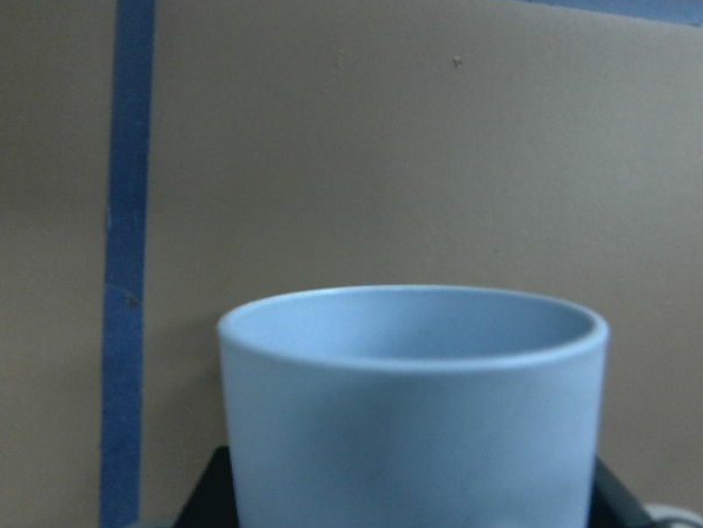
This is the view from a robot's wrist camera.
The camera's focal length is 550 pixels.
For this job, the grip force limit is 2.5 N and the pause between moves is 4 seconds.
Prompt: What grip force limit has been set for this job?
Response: The grip force limit is set to 2.5 N.

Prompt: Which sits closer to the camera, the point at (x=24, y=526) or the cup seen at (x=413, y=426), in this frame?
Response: The cup seen at (x=413, y=426).

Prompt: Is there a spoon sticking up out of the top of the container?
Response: No, there isn't.

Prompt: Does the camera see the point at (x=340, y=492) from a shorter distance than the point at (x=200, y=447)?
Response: Yes.

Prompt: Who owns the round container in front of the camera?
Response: The photo can't tell me that.

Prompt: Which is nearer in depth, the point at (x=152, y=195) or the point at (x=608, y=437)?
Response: The point at (x=152, y=195).

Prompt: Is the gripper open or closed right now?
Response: Can't tell; its fingers are mostly hidden.

